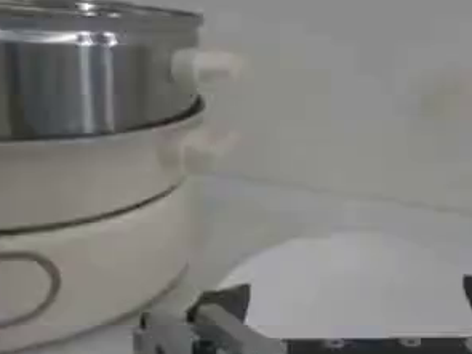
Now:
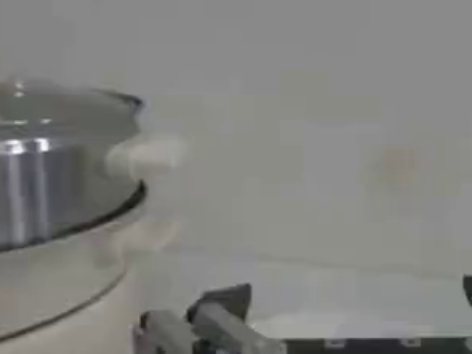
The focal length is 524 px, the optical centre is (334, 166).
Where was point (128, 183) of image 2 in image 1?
[188, 92]
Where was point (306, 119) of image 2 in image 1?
[352, 50]
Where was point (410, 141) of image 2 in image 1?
[456, 76]
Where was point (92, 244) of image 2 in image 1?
[156, 143]
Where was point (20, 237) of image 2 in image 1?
[88, 127]
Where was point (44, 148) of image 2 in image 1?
[112, 42]
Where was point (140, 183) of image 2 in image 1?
[196, 97]
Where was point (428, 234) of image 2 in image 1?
[467, 171]
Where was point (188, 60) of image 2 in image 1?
out of view
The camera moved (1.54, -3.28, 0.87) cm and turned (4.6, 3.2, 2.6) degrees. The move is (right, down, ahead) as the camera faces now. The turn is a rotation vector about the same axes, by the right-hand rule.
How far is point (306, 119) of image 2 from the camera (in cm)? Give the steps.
In image 1: (352, 50)
Lens distortion: small
Corrected for the turn = (352, 50) rotated by (-4.6, -3.2, -2.6) degrees = (318, 93)
Parallax in y = 93 - 119 = -26 px
Pixels from centre = 93 - 166 = -73 px
Depth = (focal length * move down - pixels from centre * move ahead) / parallax = (524 * (-3.28) - (-73) * 0.87) / (-26) = (-1718.72 - (-63.51)) / (-26) = -1655.21 / (-26) = 63.7 cm
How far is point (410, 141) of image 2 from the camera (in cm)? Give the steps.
In image 1: (456, 76)
Lens distortion: small
Corrected for the turn = (456, 76) rotated by (-4.6, -3.2, -2.6) degrees = (421, 115)
Parallax in y = 115 - 141 = -26 px
Pixels from centre = 115 - 166 = -51 px
Depth = (focal length * move down - pixels from centre * move ahead) / parallax = (524 * (-3.28) - (-51) * 0.87) / (-26) = (-1718.72 - (-44.37)) / (-26) = -1674.35 / (-26) = 64.4 cm
